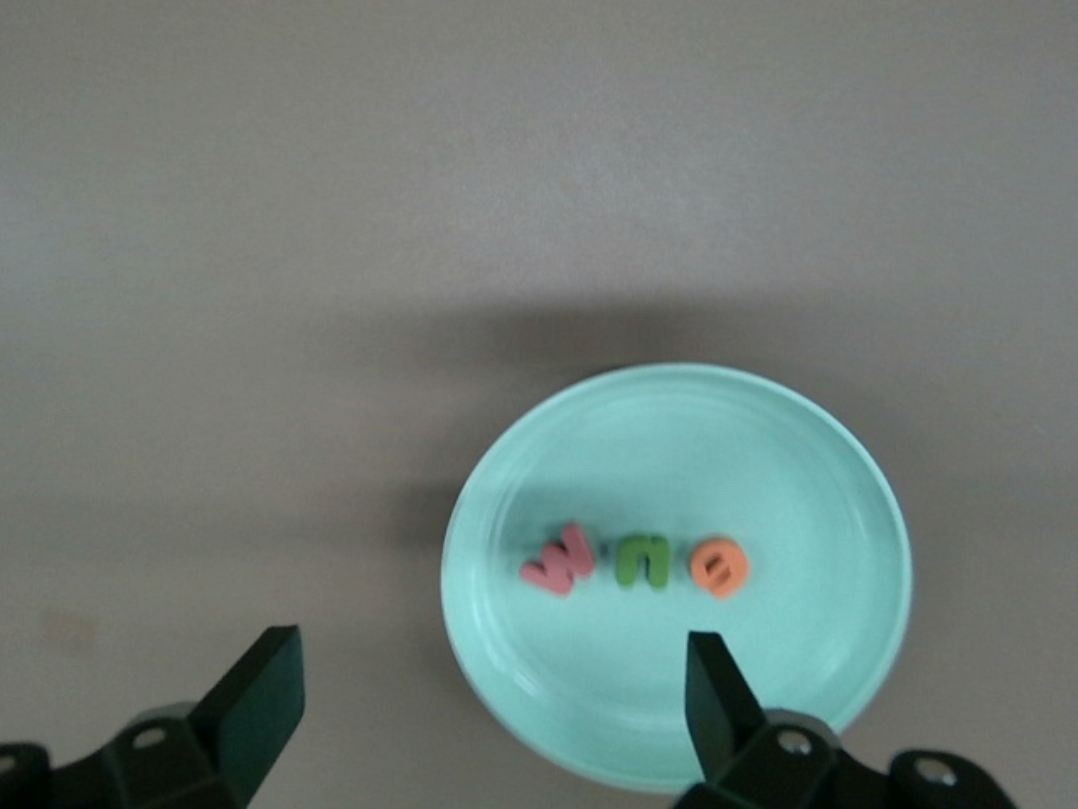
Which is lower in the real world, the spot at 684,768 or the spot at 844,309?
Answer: the spot at 844,309
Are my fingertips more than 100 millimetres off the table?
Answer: yes
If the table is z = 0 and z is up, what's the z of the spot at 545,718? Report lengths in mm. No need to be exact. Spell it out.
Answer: seventeen millimetres
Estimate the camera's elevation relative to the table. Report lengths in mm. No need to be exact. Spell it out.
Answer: two hundred eighty-four millimetres
